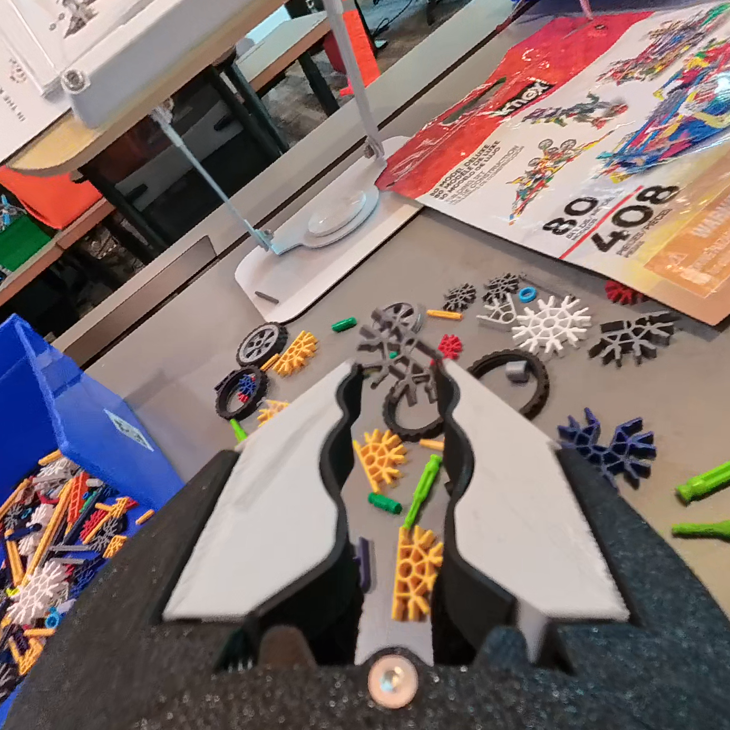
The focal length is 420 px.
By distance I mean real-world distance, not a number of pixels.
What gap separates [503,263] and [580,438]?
13.7cm

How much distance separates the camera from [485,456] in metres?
0.088

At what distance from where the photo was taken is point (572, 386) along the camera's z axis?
0.187 m

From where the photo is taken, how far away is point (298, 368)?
1.003 feet

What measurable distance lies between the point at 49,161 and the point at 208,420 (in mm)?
184

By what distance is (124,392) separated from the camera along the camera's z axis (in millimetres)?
434

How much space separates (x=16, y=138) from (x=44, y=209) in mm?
1567

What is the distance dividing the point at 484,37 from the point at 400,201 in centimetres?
30.8

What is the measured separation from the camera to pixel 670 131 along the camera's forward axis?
0.816 feet

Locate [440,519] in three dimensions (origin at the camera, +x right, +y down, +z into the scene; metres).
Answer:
(0.034, 0.070, 0.179)

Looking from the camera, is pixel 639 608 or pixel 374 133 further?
pixel 374 133

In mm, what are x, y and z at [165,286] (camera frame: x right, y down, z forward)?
(-242, -90, 568)

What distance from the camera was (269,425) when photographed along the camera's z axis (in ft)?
0.340

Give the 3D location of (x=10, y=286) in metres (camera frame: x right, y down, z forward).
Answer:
(-1.174, -0.240, 1.584)

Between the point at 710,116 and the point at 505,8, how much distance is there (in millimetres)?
435

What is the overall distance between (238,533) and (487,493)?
4.7 cm

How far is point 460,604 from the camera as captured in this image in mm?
68

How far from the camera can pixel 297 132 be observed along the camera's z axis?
3.647 m

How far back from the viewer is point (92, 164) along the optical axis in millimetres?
1302
